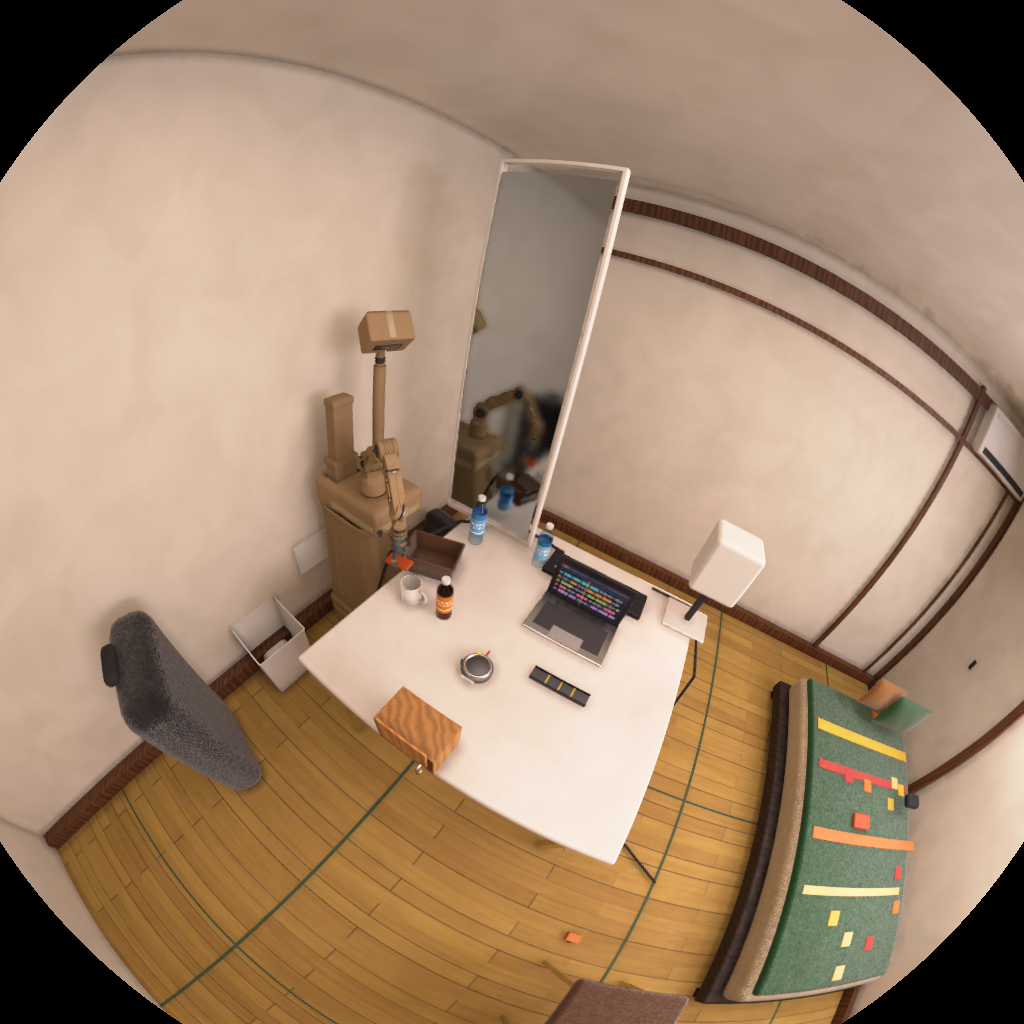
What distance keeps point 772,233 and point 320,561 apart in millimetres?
3291

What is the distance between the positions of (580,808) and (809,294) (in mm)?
2728

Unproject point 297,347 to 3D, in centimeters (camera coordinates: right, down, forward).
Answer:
(-86.0, -66.0, 119.6)

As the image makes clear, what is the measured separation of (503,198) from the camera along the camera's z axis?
38.69 inches

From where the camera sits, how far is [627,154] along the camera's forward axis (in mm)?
1151

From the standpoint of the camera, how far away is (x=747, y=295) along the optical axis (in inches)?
62.30

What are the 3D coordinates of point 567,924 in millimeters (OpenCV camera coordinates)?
(242, 1796, 847)

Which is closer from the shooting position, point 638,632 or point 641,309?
point 638,632

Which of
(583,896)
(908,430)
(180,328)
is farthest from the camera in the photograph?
(908,430)

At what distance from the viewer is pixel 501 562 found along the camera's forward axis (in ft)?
5.24

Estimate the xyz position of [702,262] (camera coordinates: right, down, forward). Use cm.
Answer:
(115.7, -151.6, 165.8)

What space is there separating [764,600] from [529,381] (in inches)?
101.10

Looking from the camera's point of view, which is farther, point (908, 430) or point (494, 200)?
point (908, 430)

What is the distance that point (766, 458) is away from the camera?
201.1cm

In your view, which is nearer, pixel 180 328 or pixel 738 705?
pixel 180 328

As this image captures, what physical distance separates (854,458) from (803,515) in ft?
1.83

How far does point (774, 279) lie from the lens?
1.47 metres

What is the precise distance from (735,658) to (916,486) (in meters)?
1.87

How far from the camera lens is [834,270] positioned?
1.22 metres

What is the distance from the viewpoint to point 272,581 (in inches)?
62.40

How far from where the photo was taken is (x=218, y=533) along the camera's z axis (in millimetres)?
1198

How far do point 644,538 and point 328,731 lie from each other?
252.8cm

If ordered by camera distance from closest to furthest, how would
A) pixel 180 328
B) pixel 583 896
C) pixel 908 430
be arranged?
pixel 180 328, pixel 583 896, pixel 908 430
